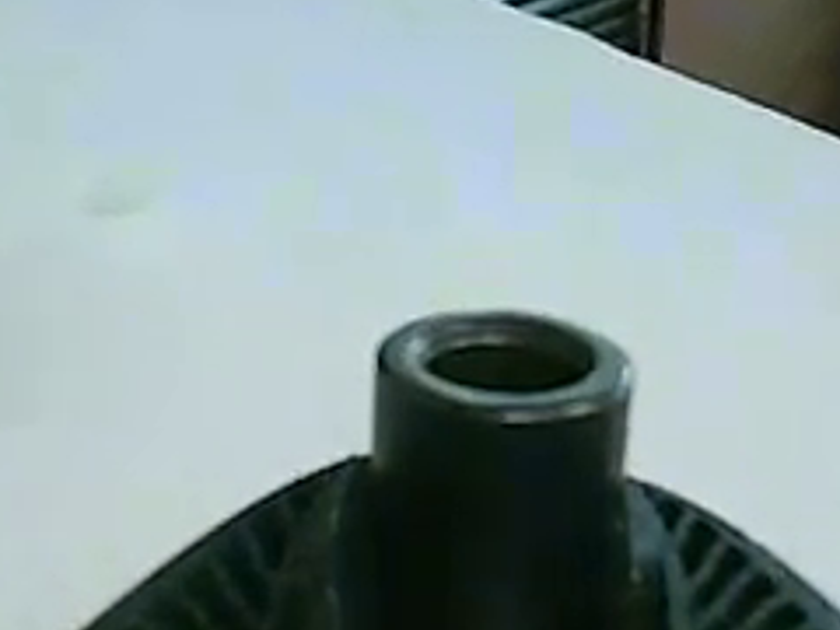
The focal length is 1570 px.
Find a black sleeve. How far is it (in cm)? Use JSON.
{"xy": [495, 558], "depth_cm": 11.9}
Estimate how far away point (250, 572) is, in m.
0.115
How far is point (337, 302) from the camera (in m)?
0.387
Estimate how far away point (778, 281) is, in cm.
42.3
